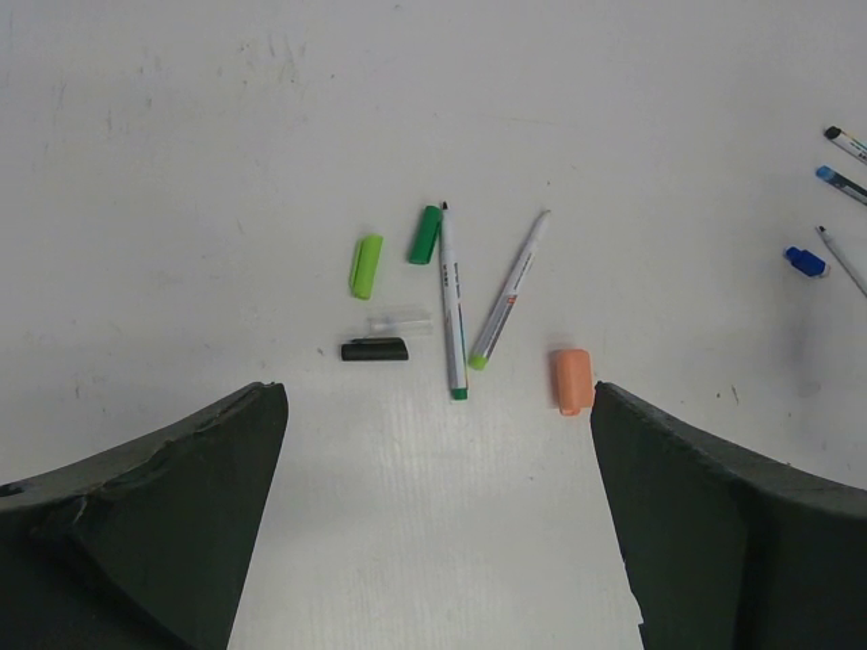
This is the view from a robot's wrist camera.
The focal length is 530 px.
**Is it true or false that the orange cap near 573,362 lies on the side of the dark green cap near 431,217 opposite the right?**
false

**If the orange cap near 573,362 were turned to face the dark green cap near 431,217, would it be facing to the right or left in the photo?**
left

